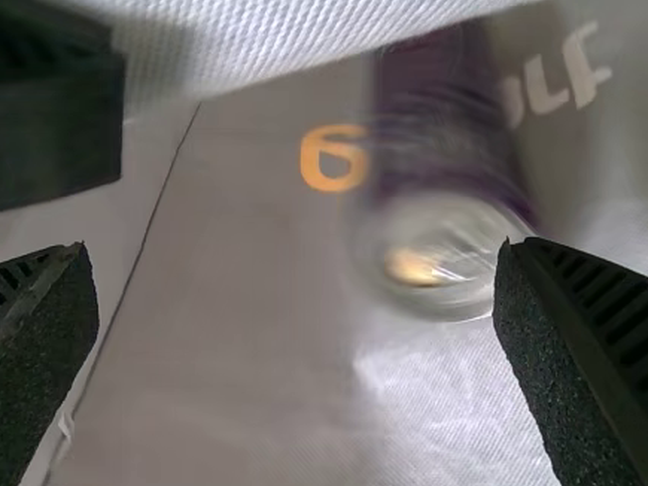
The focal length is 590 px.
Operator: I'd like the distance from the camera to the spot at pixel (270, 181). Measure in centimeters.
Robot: ~28.5cm
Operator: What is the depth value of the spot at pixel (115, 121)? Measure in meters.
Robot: ~0.084m
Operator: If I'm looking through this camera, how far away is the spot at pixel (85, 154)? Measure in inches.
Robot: ~3.3in
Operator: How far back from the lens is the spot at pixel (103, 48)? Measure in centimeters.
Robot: ~7.9cm
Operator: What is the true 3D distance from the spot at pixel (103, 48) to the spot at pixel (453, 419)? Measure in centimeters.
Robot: ~18.5cm
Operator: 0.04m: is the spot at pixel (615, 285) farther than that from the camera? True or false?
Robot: True
